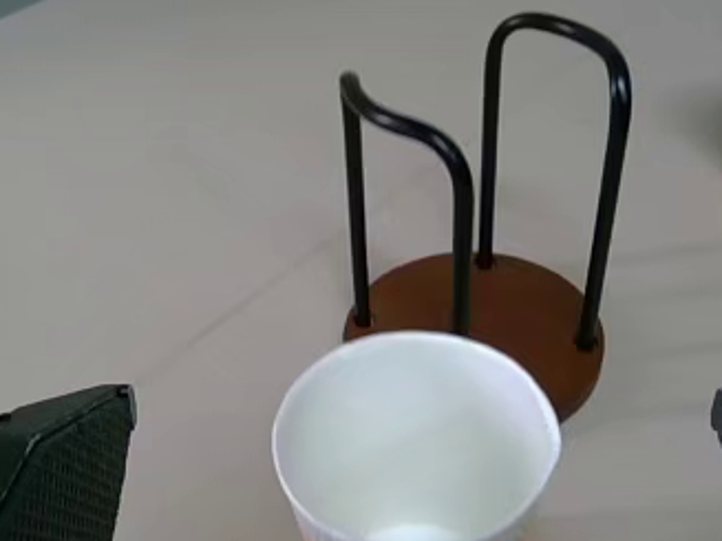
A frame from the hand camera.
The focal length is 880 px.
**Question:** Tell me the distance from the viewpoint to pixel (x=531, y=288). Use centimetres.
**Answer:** 37.0 cm

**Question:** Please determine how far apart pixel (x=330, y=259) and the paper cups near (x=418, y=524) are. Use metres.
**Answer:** 0.169 m

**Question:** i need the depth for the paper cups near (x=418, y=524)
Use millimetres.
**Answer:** 279 mm

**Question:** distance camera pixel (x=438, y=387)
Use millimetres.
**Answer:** 248 mm

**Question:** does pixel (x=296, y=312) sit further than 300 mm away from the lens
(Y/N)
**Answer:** Y

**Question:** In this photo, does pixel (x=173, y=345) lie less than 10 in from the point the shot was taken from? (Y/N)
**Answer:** N

